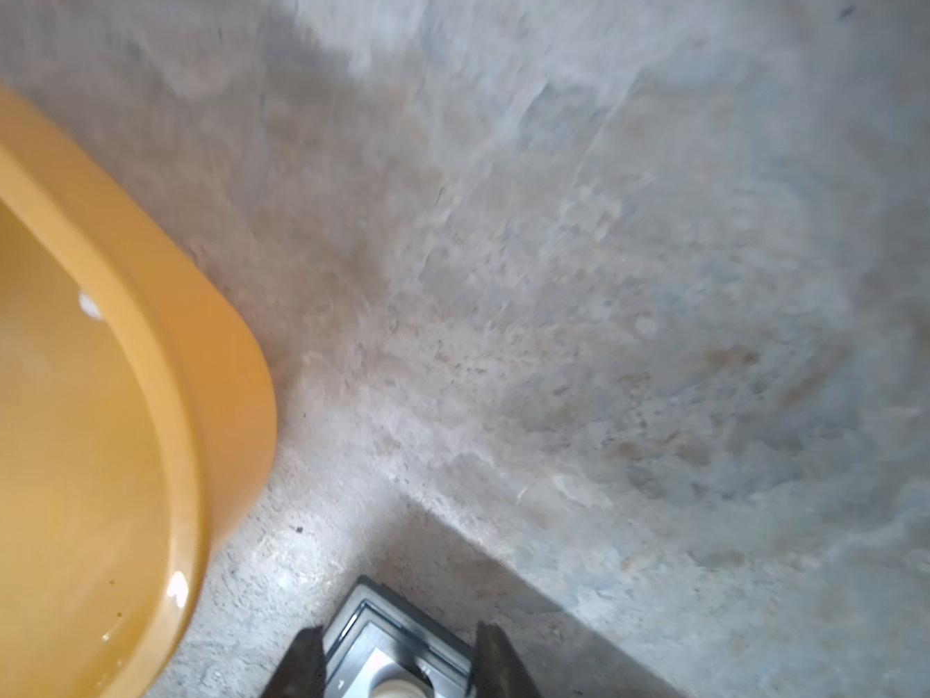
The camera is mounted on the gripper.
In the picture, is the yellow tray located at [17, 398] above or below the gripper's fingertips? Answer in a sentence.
In the picture, the yellow tray located at [17, 398] is above the gripper's fingertips.
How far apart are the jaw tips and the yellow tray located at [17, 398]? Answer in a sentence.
The distance separating the yellow tray from the fingertips is 13.6 cm.
